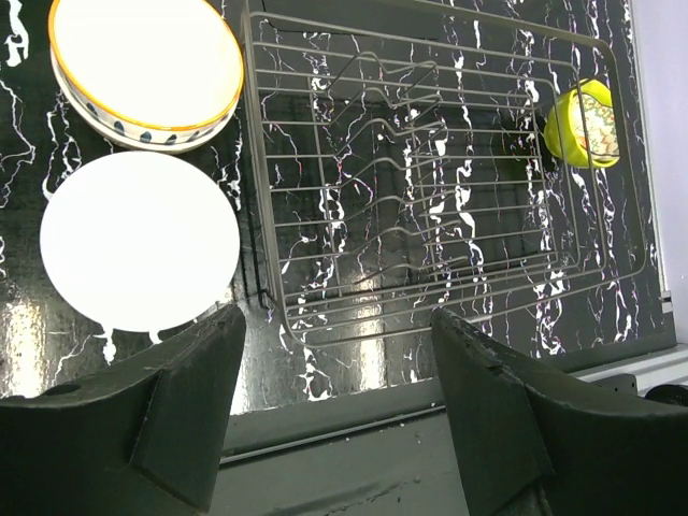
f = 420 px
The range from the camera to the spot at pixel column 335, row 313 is 39.8cm.
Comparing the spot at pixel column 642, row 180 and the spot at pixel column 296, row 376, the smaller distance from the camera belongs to the spot at pixel column 296, row 376.
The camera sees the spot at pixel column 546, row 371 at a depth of 9.1cm.
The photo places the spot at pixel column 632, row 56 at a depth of 67.2cm.
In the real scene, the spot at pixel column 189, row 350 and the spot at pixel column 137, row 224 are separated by 20.7cm, point to point.
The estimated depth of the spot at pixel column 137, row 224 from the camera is 27.4cm.
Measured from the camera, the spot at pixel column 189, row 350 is 9.9cm away.
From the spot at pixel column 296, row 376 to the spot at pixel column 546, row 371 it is 30.7cm.
